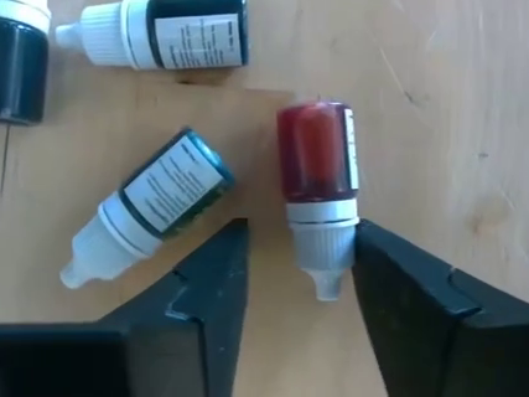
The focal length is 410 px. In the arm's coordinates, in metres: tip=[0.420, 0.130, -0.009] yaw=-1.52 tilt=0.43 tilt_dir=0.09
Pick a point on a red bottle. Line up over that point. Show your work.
Red bottle: pixel (316, 154)
Going straight down, the gripper lands at: (308, 241)
Error right in the picture ~ 0.001 m
Error up in the picture ~ 0.021 m
Picture right, in the arm's axes = (cos(yaw), sin(yaw)) = (cos(-1.52), sin(-1.52)) = (0.051, -0.999)
Picture up, in the arm's axes = (-sin(yaw), cos(yaw)) = (0.999, 0.051)
Move = error right * picture right + error up * picture up = 0.001 * (0.051, -0.999) + 0.021 * (0.999, 0.051) = (0.021, 0.000) m
Goal = tip + move = (0.420, 0.130) + (0.021, 0.000) = (0.441, 0.130) m
Length of the move = sqrt(0.021**2 + 0.000**2) = 0.021 m
Lined up before moving (within 0.02 m)? 0.021 >= 0.02, so no
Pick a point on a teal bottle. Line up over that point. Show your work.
Teal bottle: pixel (154, 204)
Going straight down, the gripper lands at: (308, 241)
Error right in the picture ~ -0.036 m
Error up in the picture ~ 0.010 m
Picture right, in the arm's axes = (cos(yaw), sin(yaw)) = (cos(-1.52), sin(-1.52)) = (0.051, -0.999)
Picture up, in the arm's axes = (-sin(yaw), cos(yaw)) = (0.999, 0.051)
Move = error right * picture right + error up * picture up = -0.036 * (0.051, -0.999) + 0.010 * (0.999, 0.051) = (0.008, 0.036) m
Goal = tip + move = (0.420, 0.130) + (0.008, 0.036) = (0.428, 0.166) m
Length of the move = sqrt(0.008**2 + 0.036**2) = 0.037 m
Lined up before moving (within 0.02 m)? 0.037 >= 0.02, so no
